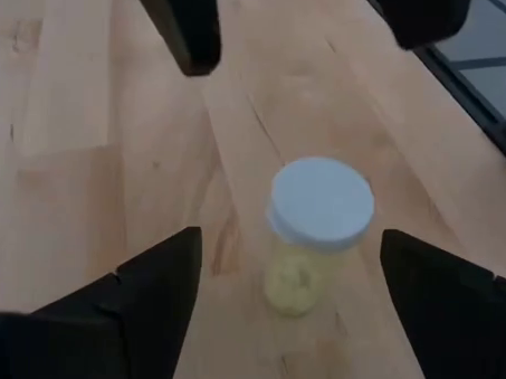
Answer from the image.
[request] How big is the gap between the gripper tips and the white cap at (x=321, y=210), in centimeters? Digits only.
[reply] 2.2
